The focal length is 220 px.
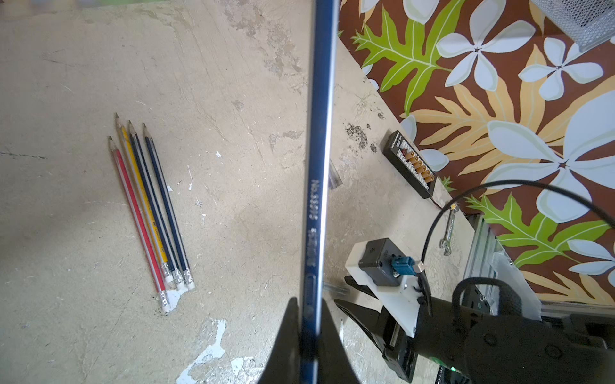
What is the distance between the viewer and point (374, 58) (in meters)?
0.557

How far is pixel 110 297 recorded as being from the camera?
0.661 feet

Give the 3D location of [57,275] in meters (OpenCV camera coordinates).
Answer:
(-0.219, 0.071, 0.189)

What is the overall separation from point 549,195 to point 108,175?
0.774 m

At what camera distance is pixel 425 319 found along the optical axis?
0.713 ft

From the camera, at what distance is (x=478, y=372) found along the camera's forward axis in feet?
0.512

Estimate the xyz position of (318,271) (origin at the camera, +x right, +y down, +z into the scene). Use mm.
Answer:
(4, 23, 65)

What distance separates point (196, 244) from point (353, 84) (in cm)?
43.6

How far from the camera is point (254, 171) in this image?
308mm

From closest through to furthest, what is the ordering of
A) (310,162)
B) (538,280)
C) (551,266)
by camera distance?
(310,162) < (551,266) < (538,280)

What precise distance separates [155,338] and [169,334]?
0.45 inches

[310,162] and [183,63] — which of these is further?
[183,63]

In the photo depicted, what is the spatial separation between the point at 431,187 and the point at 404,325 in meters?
0.341

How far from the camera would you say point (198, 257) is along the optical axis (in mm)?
244

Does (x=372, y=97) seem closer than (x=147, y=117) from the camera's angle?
No

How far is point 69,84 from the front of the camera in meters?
0.235

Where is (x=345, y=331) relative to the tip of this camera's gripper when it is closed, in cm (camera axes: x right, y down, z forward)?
(5.5, 13.5, 20.7)

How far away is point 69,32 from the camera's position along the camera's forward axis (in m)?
0.250

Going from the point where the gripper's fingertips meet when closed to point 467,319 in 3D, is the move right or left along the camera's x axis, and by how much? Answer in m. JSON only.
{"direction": "right", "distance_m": 0.150}

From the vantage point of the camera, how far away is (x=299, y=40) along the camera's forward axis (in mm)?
443

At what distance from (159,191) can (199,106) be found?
0.406 feet

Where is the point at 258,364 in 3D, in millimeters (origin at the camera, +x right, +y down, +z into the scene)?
(-54, 183, 241)

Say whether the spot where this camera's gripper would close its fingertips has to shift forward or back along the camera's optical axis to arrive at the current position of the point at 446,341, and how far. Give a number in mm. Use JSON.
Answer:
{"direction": "forward", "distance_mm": 106}

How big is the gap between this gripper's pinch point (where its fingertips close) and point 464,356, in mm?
161

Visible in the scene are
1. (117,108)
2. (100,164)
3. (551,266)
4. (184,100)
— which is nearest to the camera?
(100,164)

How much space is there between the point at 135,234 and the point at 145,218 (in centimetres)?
1.7

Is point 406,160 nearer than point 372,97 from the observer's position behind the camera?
Yes
